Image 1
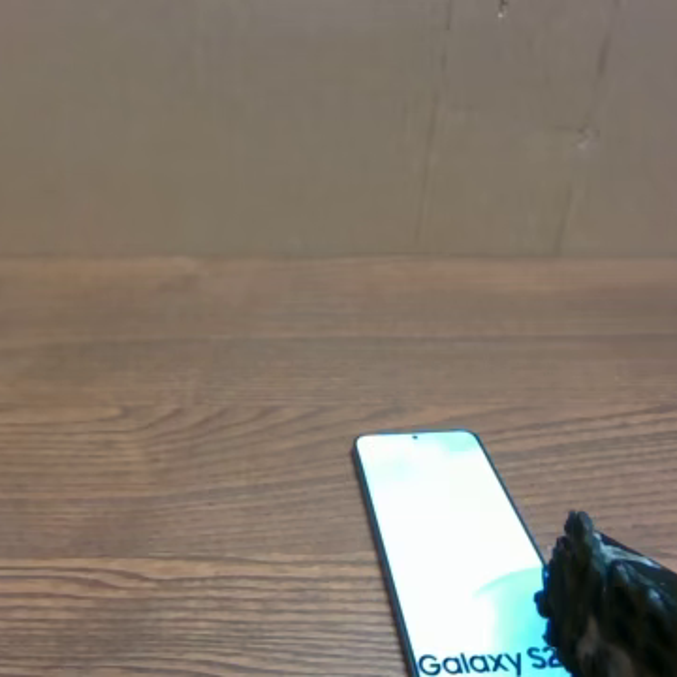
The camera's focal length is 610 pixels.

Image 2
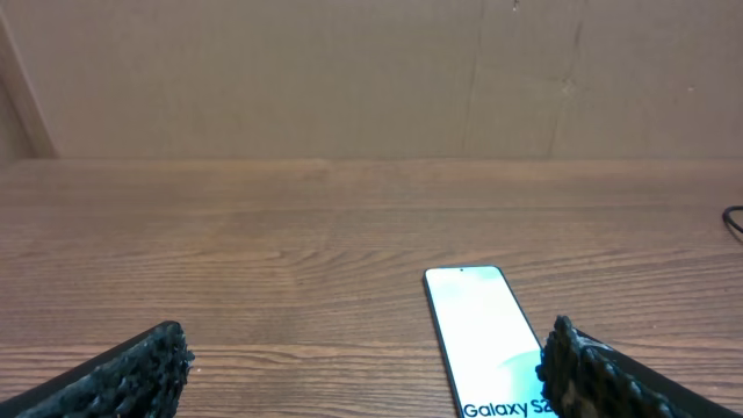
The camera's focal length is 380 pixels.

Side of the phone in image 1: right.
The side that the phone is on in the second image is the right.
